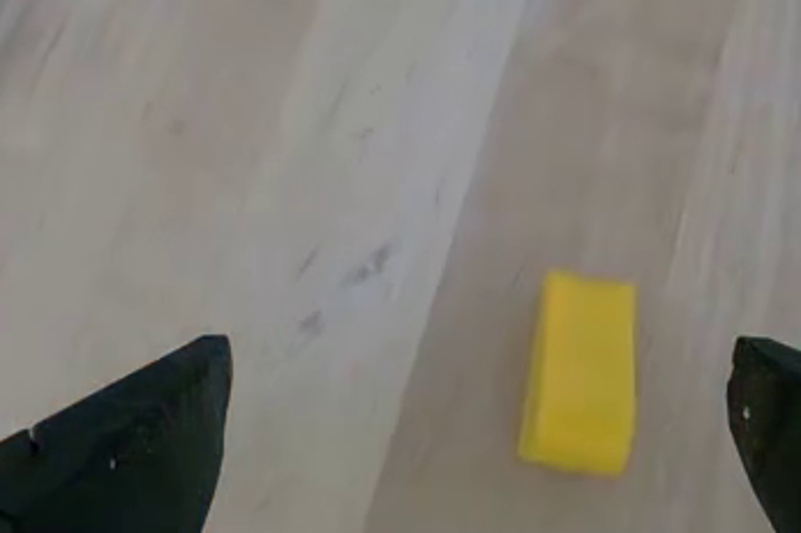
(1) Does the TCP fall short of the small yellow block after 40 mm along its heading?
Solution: No
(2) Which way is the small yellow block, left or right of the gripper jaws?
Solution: Right
